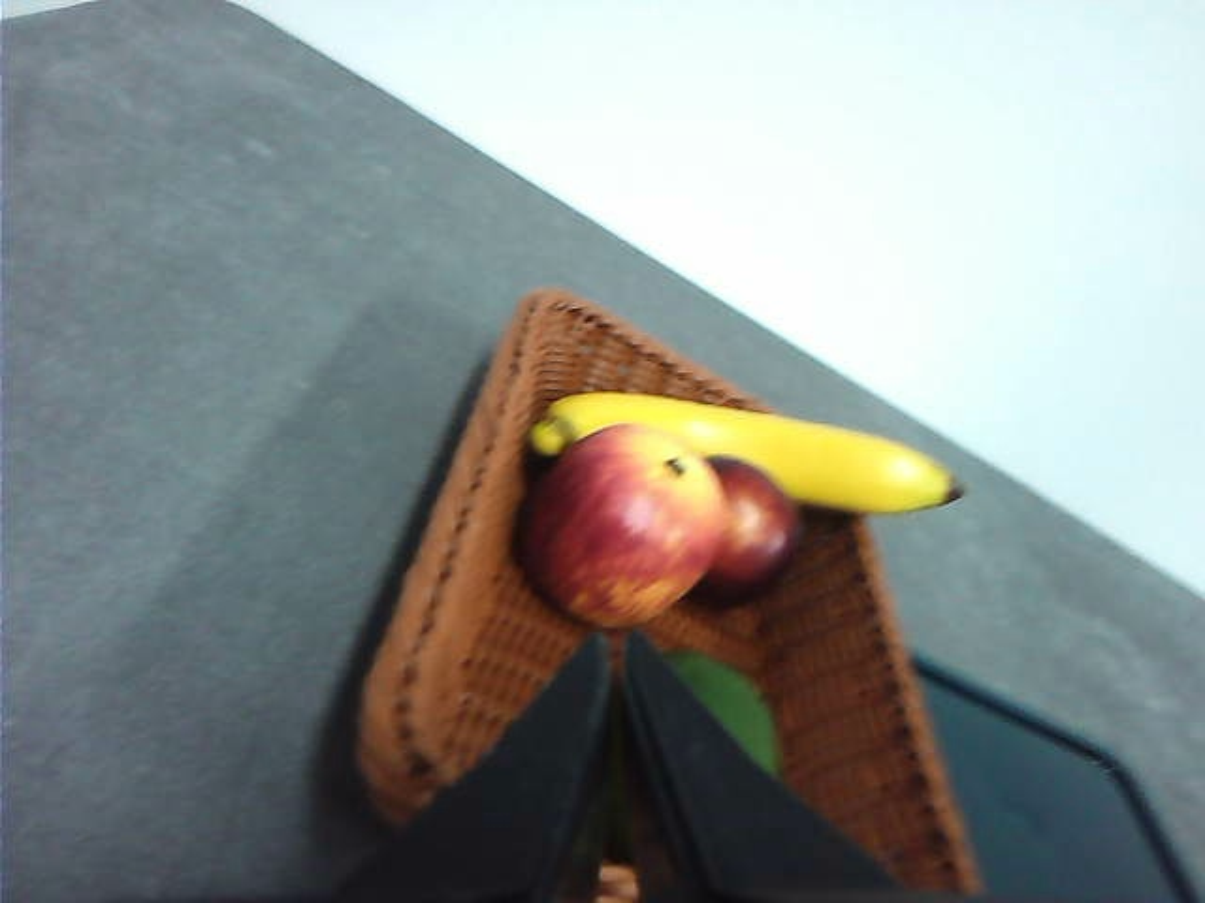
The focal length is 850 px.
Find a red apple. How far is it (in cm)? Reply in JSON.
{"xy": [622, 527], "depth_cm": 29.4}
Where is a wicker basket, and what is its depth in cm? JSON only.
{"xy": [475, 676], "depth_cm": 28.2}
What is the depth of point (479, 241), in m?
0.55
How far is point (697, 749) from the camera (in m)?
0.09
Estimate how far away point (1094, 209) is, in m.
0.69
